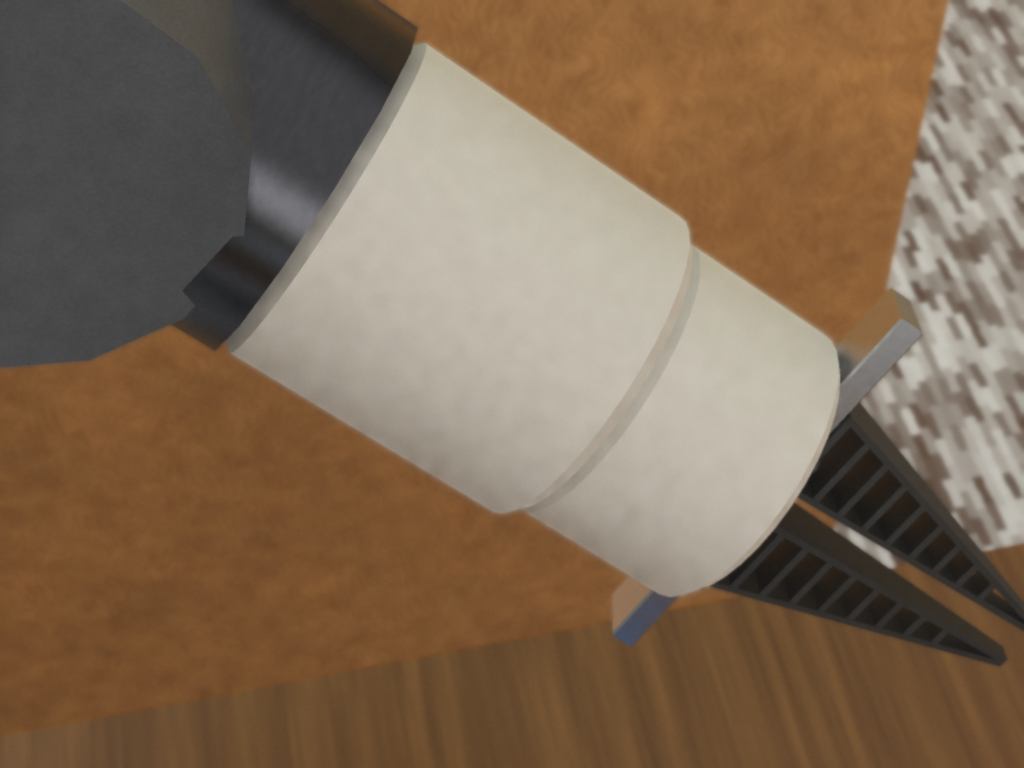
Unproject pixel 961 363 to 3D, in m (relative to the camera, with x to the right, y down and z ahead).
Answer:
(0.443, -0.020, 1.625)

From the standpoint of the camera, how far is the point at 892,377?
1616mm

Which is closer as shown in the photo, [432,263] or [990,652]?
[432,263]

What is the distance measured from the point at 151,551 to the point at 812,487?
0.675 m

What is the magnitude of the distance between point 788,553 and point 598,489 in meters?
0.060

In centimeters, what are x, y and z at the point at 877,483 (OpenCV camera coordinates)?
(7.9, 2.1, 35.6)

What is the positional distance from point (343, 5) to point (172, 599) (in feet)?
2.464

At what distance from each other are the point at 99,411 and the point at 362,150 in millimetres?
600

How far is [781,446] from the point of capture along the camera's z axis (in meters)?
0.319

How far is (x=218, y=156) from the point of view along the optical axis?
10.86 inches

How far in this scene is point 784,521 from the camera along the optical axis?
1.162ft

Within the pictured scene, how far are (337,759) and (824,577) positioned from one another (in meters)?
0.171

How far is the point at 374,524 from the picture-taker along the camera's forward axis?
0.985 metres

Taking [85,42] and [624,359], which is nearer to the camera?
[85,42]

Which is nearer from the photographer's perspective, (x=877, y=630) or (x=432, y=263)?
(x=432, y=263)

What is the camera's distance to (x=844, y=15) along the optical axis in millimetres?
756

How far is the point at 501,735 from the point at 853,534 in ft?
3.516

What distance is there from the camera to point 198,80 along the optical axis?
10.36 inches

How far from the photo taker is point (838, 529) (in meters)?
1.504

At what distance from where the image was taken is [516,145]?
0.309m

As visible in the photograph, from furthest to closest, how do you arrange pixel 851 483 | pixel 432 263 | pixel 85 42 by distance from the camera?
pixel 851 483
pixel 432 263
pixel 85 42

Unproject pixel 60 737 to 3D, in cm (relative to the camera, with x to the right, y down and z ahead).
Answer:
(-13.1, 10.3, 47.9)

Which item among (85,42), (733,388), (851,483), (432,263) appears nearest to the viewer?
(85,42)
